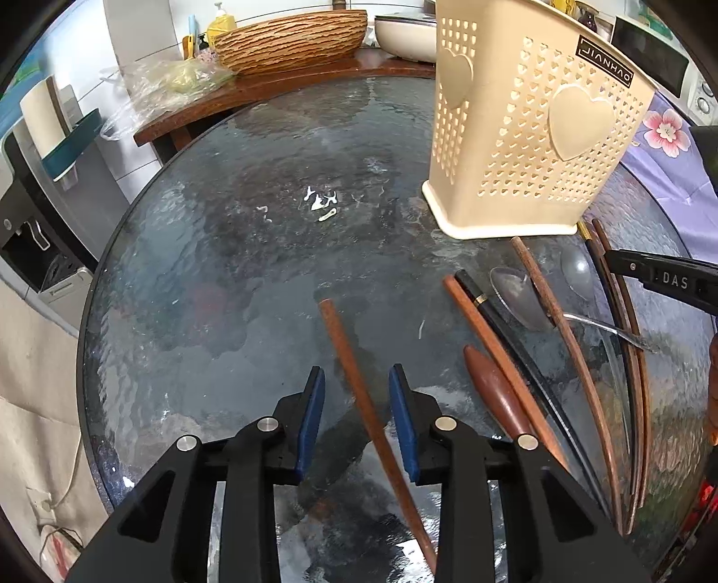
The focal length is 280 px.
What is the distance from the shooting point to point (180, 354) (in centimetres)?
13.7

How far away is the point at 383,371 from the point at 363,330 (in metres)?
0.02

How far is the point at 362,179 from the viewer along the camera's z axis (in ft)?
0.68

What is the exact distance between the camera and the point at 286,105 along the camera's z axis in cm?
31.7

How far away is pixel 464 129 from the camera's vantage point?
11.1cm

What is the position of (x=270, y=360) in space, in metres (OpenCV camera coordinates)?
(-0.046, 0.030, 0.136)

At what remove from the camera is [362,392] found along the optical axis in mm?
123

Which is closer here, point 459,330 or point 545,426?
point 545,426

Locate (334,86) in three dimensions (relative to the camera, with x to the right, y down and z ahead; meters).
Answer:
(-0.041, -0.362, 0.357)

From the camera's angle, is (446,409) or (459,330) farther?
(459,330)

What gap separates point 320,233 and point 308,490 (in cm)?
15.2

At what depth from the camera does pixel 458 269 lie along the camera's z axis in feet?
0.53

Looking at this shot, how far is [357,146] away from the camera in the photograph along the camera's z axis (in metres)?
0.24

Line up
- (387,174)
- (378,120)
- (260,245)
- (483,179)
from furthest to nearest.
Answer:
1. (378,120)
2. (387,174)
3. (260,245)
4. (483,179)

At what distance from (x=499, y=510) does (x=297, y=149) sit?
1.054 feet

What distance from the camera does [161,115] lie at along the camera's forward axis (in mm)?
394

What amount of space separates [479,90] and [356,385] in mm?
147

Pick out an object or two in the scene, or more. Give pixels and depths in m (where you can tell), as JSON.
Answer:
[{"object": "cream perforated plastic holder", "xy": [530, 135], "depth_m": 0.100}, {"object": "round glass desk", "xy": [202, 278]}, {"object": "brown wooden chopstick", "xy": [359, 386], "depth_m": 0.124}]
